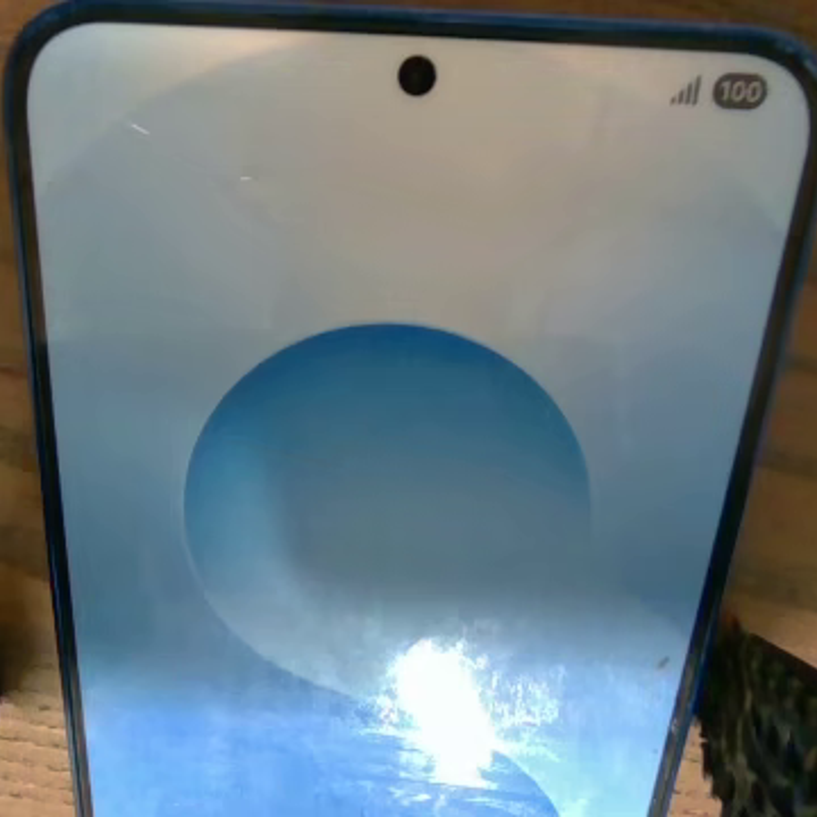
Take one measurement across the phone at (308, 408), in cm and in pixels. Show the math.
Real size ≈ 7.6 cm
Edges: (38, 407), (764, 411)
Apparent size = √((764 − 38)² + (411 − 407)²) = 726 px
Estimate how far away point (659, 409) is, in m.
0.076
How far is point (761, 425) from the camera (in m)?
0.084
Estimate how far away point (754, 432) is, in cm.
7.7
